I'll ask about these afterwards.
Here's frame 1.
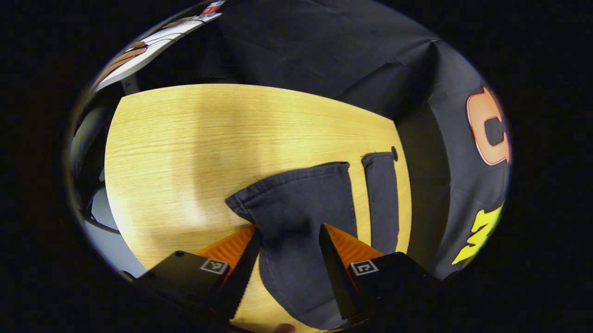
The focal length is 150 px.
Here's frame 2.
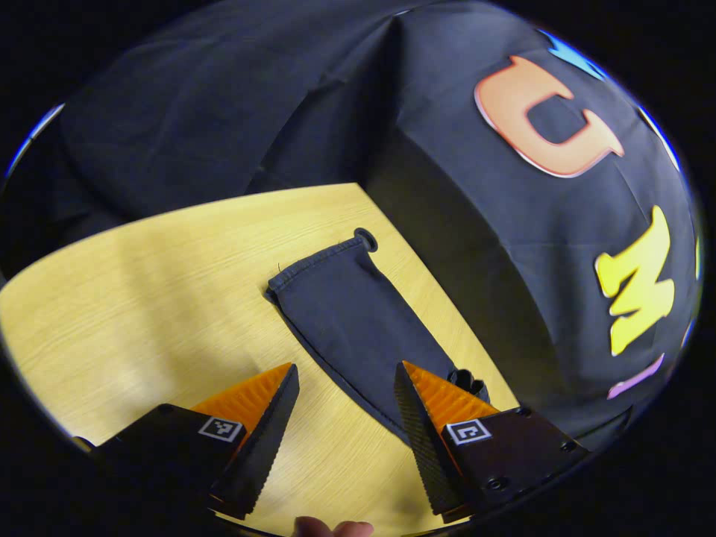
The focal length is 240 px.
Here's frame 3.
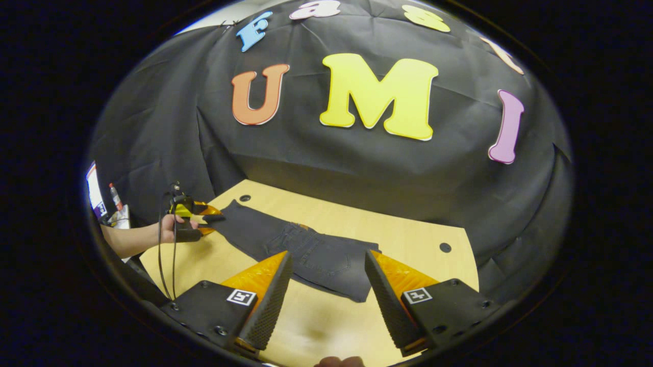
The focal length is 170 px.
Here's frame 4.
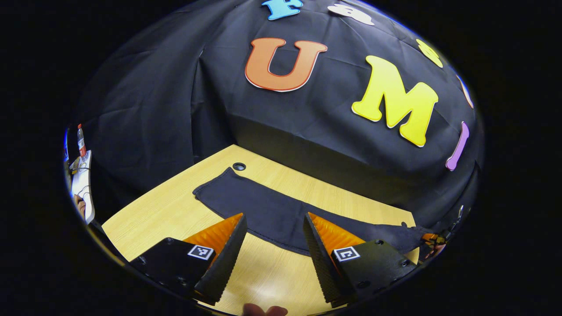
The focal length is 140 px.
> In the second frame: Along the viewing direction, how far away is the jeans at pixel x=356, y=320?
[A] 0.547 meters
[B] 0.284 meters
B
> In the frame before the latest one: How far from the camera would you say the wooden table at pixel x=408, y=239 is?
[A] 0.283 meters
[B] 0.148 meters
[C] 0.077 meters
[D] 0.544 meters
D
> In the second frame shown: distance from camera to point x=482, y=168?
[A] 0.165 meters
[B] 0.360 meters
B
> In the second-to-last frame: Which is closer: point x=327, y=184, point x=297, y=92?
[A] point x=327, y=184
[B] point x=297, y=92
B
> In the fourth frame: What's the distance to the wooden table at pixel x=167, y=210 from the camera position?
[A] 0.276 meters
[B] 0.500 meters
A
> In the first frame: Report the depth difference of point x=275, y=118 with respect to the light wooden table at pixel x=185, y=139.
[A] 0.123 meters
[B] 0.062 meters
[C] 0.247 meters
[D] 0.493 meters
B
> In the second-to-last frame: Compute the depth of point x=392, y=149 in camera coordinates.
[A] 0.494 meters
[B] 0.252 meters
A
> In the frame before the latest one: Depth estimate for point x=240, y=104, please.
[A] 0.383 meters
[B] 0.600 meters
B
